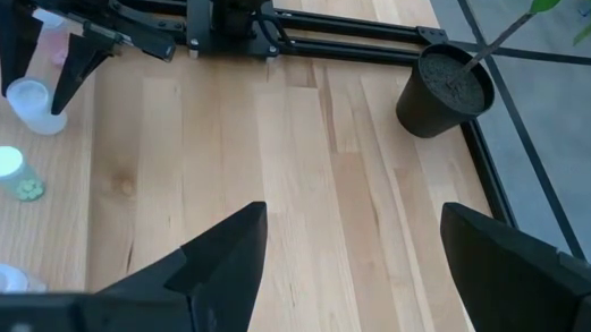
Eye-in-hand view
**Which is the closer of the two, pixel (188, 99) or pixel (504, 101)?**
Pixel (188, 99) is in front.

**I'd like the distance from the camera to pixel (295, 132). (in centimeters)**
I'd say 50.5 cm.

**How far apart, point to point, are pixel (295, 132) and pixel (211, 87)? (in centimeters)**
Roughly 12.9 cm in a straight line.

**For this image, determine the depth of pixel (406, 198). (in centimeters)**
About 50.3 cm from the camera.

**I'm checking: pixel (211, 87) further than 23 cm from the camera?**
yes

**What is the depth value of pixel (300, 161)? (in centimeters)**
Depth: 48.7 cm.

**Please report the distance between the lens and pixel (10, 82). (in centimeters)**
31.1 cm or so.

